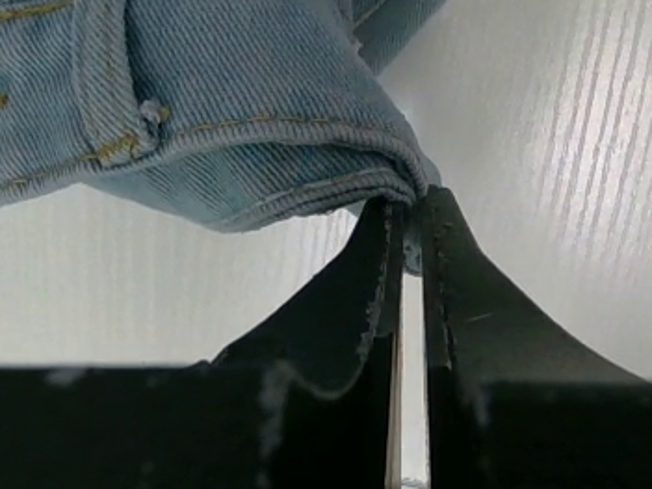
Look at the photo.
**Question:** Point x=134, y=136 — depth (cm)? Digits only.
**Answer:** 15.2

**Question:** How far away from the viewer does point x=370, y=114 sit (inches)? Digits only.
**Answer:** 5.9

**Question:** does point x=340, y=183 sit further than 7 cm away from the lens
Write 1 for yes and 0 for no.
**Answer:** 1

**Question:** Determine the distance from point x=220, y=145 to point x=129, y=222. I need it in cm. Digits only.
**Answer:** 12.7

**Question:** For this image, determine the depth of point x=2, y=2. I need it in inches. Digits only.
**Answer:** 6.3

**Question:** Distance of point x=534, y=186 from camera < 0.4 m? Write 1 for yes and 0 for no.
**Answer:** 1

